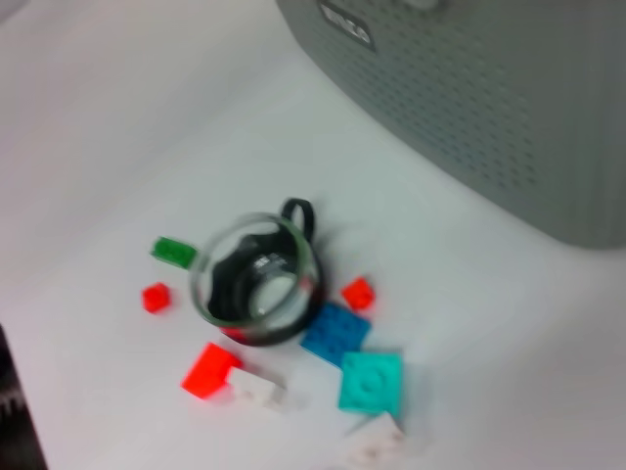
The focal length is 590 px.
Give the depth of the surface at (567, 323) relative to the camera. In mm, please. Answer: 308mm
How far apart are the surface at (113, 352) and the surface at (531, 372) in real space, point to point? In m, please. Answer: 0.271m
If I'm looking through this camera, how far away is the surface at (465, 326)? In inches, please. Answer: 12.9in
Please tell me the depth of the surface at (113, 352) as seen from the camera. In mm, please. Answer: 410mm
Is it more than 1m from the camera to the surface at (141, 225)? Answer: nope
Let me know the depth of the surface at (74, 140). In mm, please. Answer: 548mm
